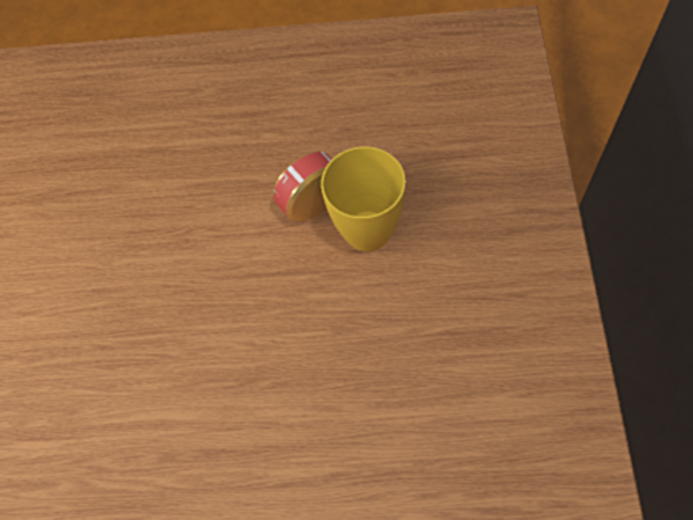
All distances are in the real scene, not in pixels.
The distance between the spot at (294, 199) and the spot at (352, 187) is 7.2 cm.
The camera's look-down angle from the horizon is 64°.
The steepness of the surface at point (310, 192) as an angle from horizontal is 89°.
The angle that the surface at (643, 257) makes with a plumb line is 0°.
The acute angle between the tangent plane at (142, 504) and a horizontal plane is 0°.
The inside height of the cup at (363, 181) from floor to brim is 11.0 cm.
